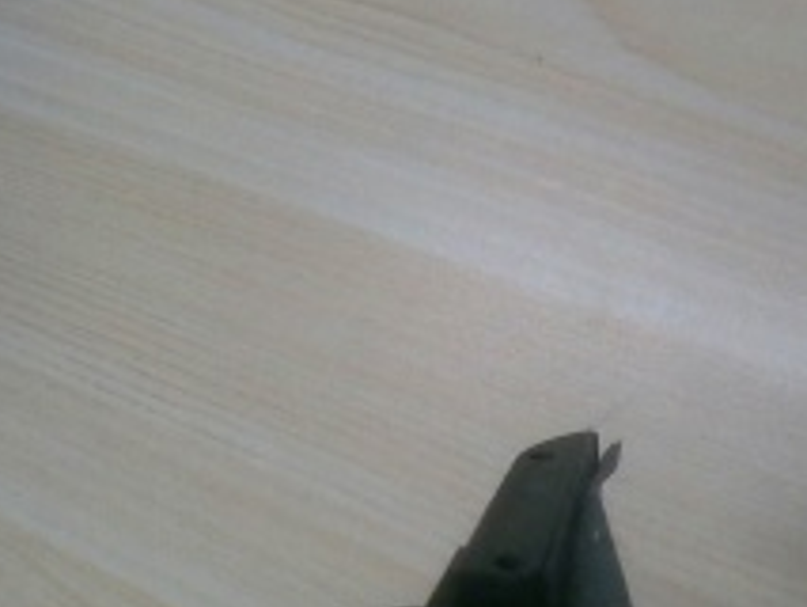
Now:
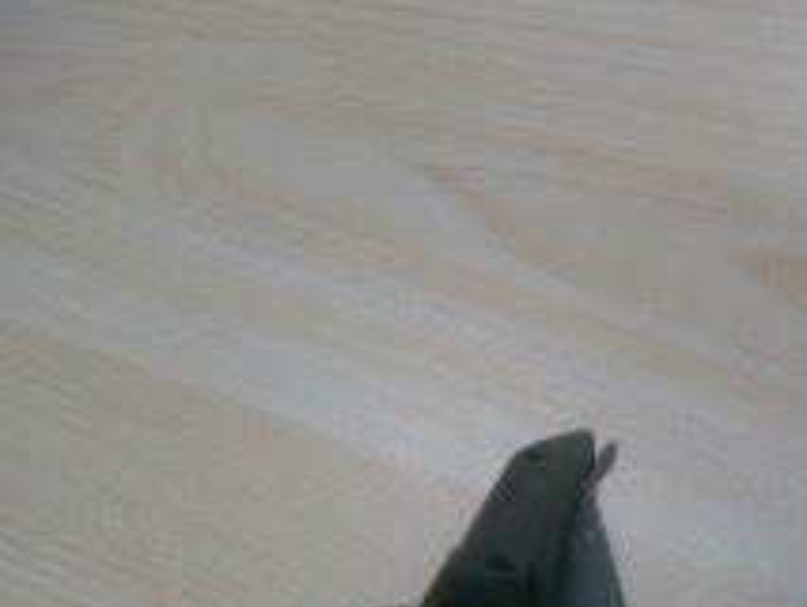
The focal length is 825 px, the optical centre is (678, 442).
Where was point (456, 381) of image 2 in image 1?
[581, 201]
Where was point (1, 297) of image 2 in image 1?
[90, 117]
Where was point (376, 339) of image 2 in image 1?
[491, 155]
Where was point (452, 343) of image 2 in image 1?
[574, 158]
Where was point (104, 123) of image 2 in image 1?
out of view
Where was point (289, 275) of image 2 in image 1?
[389, 84]
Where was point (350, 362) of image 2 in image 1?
[465, 181]
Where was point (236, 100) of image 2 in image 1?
out of view
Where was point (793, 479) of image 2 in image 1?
out of view
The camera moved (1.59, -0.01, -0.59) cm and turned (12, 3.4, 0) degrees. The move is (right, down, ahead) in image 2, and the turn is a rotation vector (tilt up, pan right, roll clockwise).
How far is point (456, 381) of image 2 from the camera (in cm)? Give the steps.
Same point in image 1: (581, 201)
Lens distortion: small
Without the rotation = (581, 201) rotated by (-12, -3.4, 0) degrees = (535, 379)
Disparity in x = 535 - 456 = 79 px
Pixels from centre = 535 - 678 = -143 px
Depth = (focal length * move right - pixels from centre * move ahead) / disparity = (825 * 1.59 - (-143) * (-0.59)) / 79 = (1311.75 - 84.37) / 79 = 1227.38 / 79 = 15.5 cm
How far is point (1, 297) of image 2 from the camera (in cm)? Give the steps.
Same point in image 1: (90, 117)
Lens distortion: small
Without the rotation = (90, 117) rotated by (-12, -3.4, 0) degrees = (51, 294)
Disparity in x = 51 - 1 = 50 px
Pixels from centre = 51 - 678 = -627 px
Depth = (focal length * move right - pixels from centre * move ahead) / disparity = (825 * 1.59 - (-627) * (-0.59)) / 50 = (1311.75 - 369.93) / 50 = 941.82 / 50 = 18.8 cm
